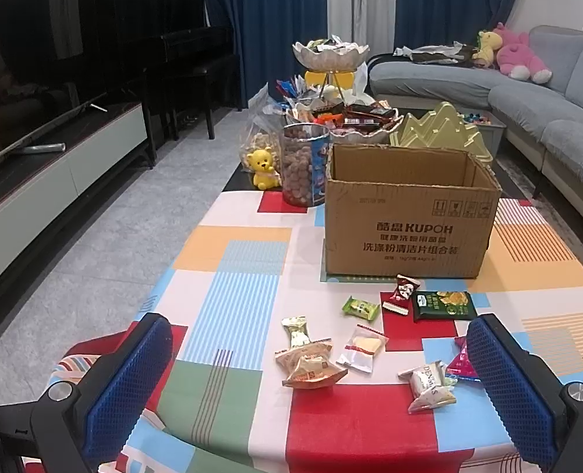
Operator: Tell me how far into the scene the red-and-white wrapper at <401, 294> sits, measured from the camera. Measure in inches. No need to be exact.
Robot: 18 inches.
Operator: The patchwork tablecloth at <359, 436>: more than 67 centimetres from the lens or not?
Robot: No.
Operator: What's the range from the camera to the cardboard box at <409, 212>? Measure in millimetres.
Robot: 445 millimetres.
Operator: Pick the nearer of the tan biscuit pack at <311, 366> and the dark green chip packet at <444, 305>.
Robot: The tan biscuit pack.
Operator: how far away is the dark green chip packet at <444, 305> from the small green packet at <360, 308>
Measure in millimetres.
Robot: 115 millimetres.
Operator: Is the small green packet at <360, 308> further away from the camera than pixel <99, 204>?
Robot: No.
